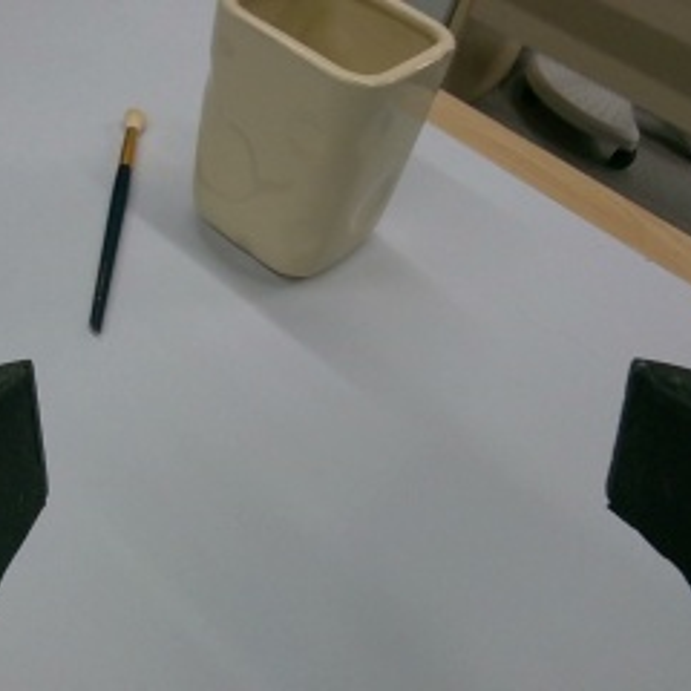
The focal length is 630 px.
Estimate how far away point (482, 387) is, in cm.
28.6
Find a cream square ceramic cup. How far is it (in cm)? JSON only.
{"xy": [315, 133], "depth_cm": 23.6}
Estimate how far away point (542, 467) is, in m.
0.26
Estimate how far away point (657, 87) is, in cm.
121.6
